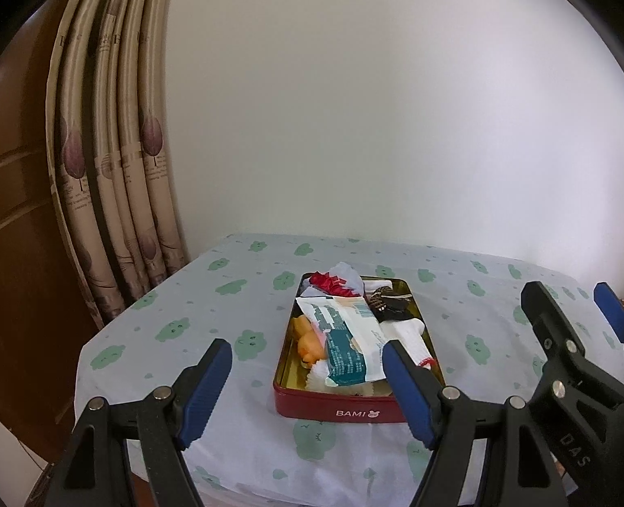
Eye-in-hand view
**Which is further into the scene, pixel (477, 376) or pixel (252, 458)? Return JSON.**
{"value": "pixel (477, 376)"}

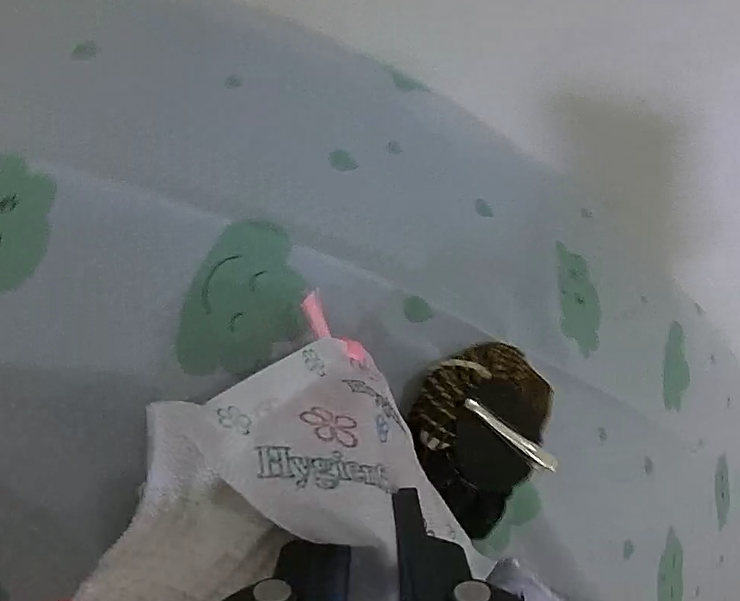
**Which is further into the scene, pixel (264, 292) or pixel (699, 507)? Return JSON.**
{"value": "pixel (699, 507)"}

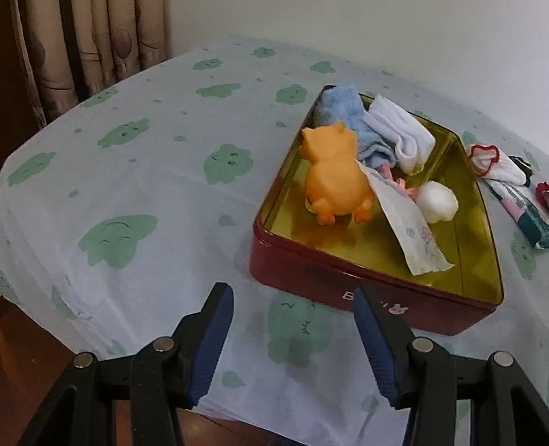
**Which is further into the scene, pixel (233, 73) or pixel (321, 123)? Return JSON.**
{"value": "pixel (233, 73)"}

